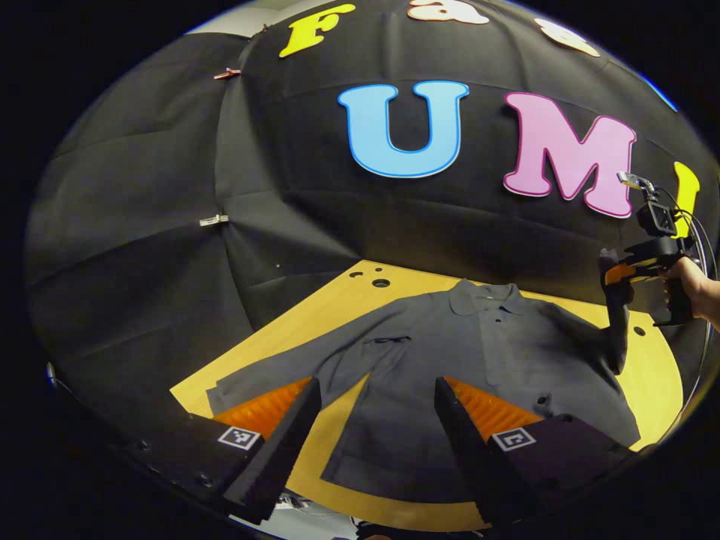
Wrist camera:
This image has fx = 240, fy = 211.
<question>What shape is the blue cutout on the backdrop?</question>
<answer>It is shaped like the letter U.</answer>
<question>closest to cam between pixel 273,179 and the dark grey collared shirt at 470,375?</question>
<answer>The dark grey collared shirt at 470,375 is the nearer one.</answer>
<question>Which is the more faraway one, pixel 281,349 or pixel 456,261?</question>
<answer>My answer is pixel 456,261.</answer>
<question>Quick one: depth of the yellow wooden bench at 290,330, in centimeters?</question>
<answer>It's roughly 50.7 cm from the lens.</answer>
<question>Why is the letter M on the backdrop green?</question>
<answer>The letter M is actually pink, not green.</answer>
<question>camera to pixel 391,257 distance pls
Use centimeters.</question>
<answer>The depth is 77.5 cm.</answer>
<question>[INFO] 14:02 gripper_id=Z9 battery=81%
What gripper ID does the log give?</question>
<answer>Z9</answer>
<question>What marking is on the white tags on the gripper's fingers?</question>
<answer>Black-and-white square marker patterns</answer>
